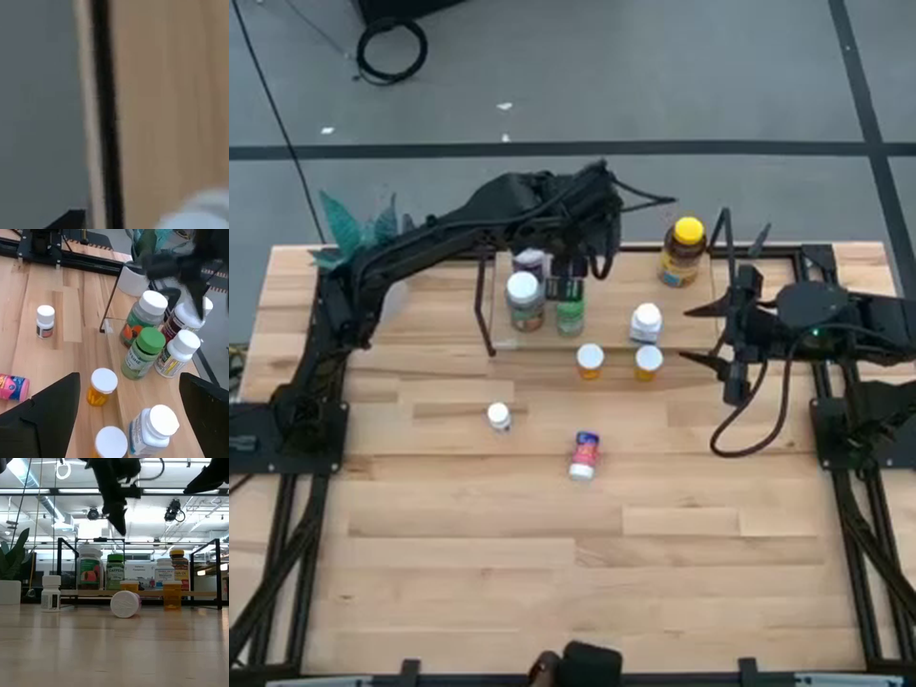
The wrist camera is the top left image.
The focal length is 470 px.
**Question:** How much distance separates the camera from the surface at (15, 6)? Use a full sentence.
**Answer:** In camera coordinates, the surface at (15, 6) has a depth of 141.7cm.

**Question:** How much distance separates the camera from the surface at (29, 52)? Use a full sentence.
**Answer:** In camera coordinates, the surface at (29, 52) has a depth of 139.7cm.

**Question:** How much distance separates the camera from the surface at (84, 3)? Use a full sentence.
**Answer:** In camera coordinates, the surface at (84, 3) has a depth of 34.1cm.

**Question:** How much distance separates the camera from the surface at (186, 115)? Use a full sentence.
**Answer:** In camera coordinates, the surface at (186, 115) has a depth of 27.5cm.

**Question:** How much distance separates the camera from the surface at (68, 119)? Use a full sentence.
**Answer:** In camera coordinates, the surface at (68, 119) has a depth of 133.2cm.

